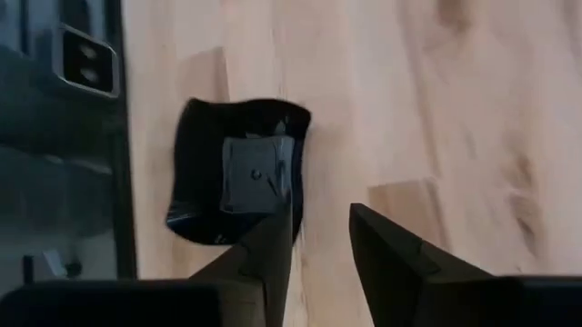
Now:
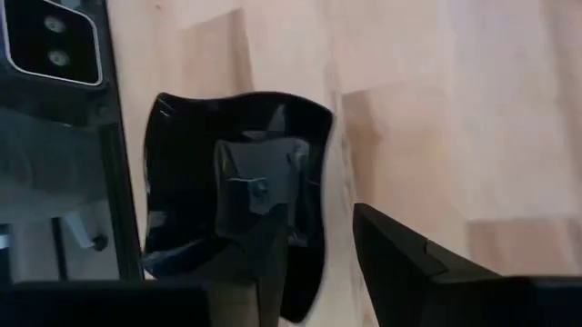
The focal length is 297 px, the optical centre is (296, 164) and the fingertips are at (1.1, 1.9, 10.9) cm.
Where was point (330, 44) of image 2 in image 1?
[281, 71]
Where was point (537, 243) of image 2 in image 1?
[411, 200]
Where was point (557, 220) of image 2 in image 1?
[421, 182]
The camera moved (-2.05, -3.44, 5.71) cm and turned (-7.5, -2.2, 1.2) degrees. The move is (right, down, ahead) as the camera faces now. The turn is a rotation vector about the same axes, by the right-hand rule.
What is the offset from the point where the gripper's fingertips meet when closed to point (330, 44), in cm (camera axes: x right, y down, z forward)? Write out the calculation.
Same point in image 1: (281, 71)
Lens distortion: small
Corrected for the turn = (281, 71) rotated by (7.5, 2.2, -1.2) degrees = (289, 27)
Parallax in x = 289 - 330 = -41 px
Pixels from centre = 289 - 296 = -7 px
Depth = (focal length * move right - pixels from centre * move ahead) / parallax = (297 * (-2.05) - (-7) * 5.71) / (-41) = (-608.85 - (-39.97)) / (-41) = -568.88 / (-41) = 13.9 cm
Right of the camera = (x - centre x) * depth / focal length = (330 - 296) * 13.9 / 297 = 1.6 cm
Down from the camera = (y - centre y) * depth / focal length = (44 - 164) * 13.9 / 297 = -5.6 cm
Offset = (right, down, depth) - fingertips = (1.6, -5.6, 13.9) - (1.1, 1.9, 10.9) = (0.5, -7.5, 3.0) cm
Would closing now pinch that exact spot? no
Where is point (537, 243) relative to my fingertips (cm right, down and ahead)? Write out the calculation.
Same point in image 1: (411, 200)
Lens distortion: small
Corrected for the turn = (411, 200) rotated by (7.5, 2.2, -1.2) degrees = (424, 159)
Parallax in x = 424 - 537 = -113 px
Pixels from centre = 424 - 296 = 128 px
Depth = (focal length * move right - pixels from centre * move ahead) / parallax = (297 * (-2.05) - 128 * 5.71) / (-113) = (-608.85 - 730.88) / (-113) = -1339.73 / (-113) = 11.9 cm
Right of the camera: about 9.8 cm
Down from the camera: about 3.3 cm
Offset = (right, down, depth) - fingertips = (9.8, 3.3, 11.9) - (1.1, 1.9, 10.9) = (8.7, 1.4, 1.0) cm
Would closing now pinch that exact spot? no
